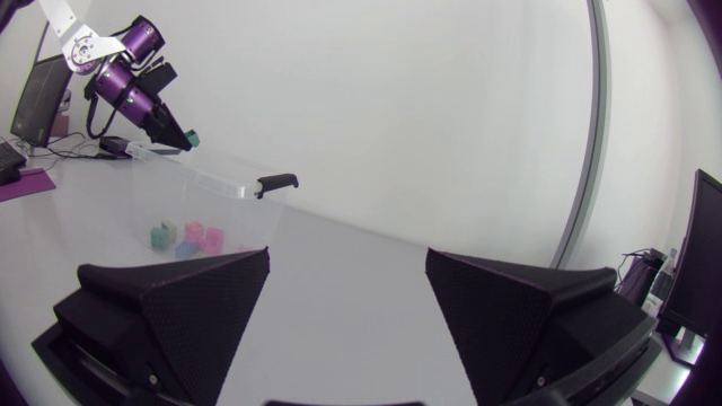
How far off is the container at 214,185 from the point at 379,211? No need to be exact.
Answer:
About 596 millimeters.
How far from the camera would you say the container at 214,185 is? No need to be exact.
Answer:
About 256 millimeters.
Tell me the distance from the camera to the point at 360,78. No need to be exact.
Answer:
About 742 millimeters.
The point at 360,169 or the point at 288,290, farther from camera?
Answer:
The point at 360,169.
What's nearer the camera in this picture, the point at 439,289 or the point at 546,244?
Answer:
The point at 439,289.
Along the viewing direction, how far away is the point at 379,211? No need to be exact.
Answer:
About 797 millimeters.
